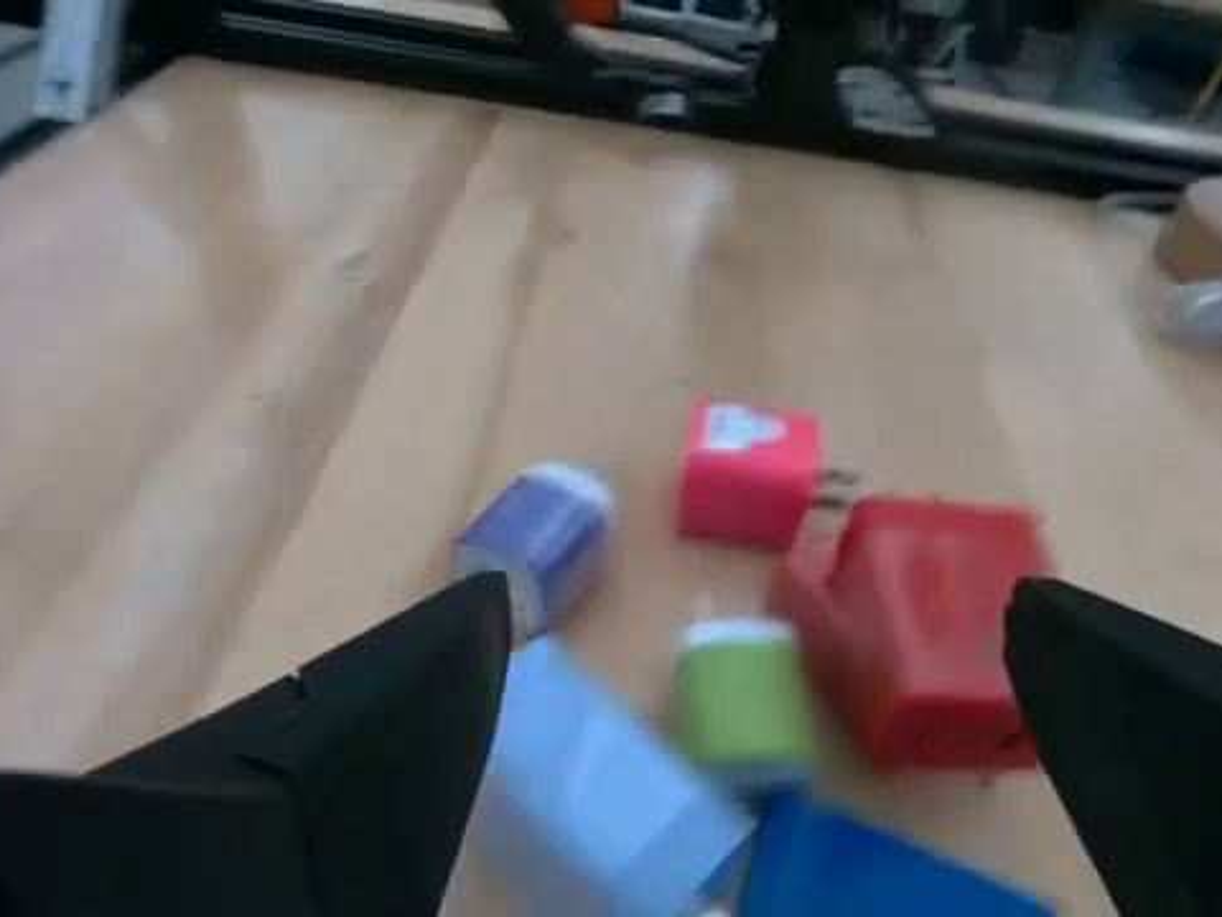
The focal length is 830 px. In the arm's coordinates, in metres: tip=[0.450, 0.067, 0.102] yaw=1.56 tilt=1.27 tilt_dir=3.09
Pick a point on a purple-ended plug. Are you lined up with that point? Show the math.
Purple-ended plug: pixel (535, 541)
Where the gripper would land if lowered straight down: (692, 819)
Gap right in the picture: about -0.037 m
Gap up in the picture: about 0.076 m
Picture right, in the arm's axes = (cos(yaw), sin(yaw)) = (cos(1.56), sin(1.56)) = (0.011, 1.000)
Picture up, in the arm's axes = (-sin(yaw), cos(yaw)) = (-1.000, 0.011)
Move = gap right * picture right + gap up * picture up = -0.037 * (0.011, 1.000) + 0.076 * (-1.000, 0.011) = (-0.076, -0.036) m
Target = tip + move = (0.450, 0.067) + (-0.076, -0.036) = (0.374, 0.031) m
Length of the move = sqrt((-0.076)^2 + (-0.036)^2) = 0.084 m
Lined up (within 0.02 m)? 0.084 >= 0.02, so no
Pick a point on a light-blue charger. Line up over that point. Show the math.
Light-blue charger: pixel (607, 803)
Where the gripper would land if lowered straight down: (692, 819)
Gap right in the picture: about -0.015 m
Gap up in the picture: about 0.002 m
Picture right, in the arm's axes = (cos(yaw), sin(yaw)) = (cos(1.56), sin(1.56)) = (0.011, 1.000)
Picture up, in the arm's axes = (-sin(yaw), cos(yaw)) = (-1.000, 0.011)
Move = gap right * picture right + gap up * picture up = -0.015 * (0.011, 1.000) + 0.002 * (-1.000, 0.011) = (-0.002, -0.015) m
Target = tip + move = (0.450, 0.067) + (-0.002, -0.015) = (0.448, 0.052) m
Length of the move = sqrt((-0.002)^2 + (-0.015)^2) = 0.015 m
Lined up before the move (within 0.02 m)? 0.015 < 0.02, so yes
